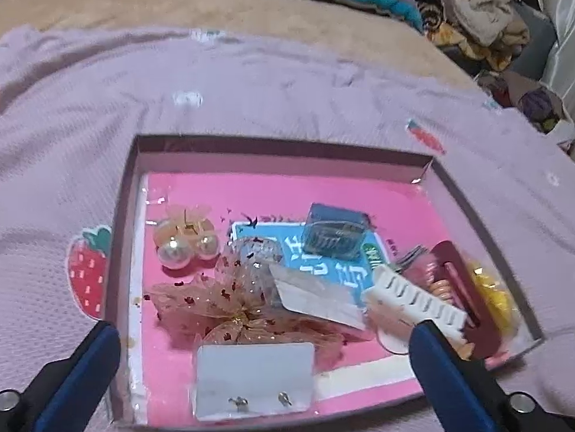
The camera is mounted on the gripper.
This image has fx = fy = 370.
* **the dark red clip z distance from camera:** 24.8cm
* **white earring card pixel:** [254, 380]
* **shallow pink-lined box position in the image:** [127, 229]
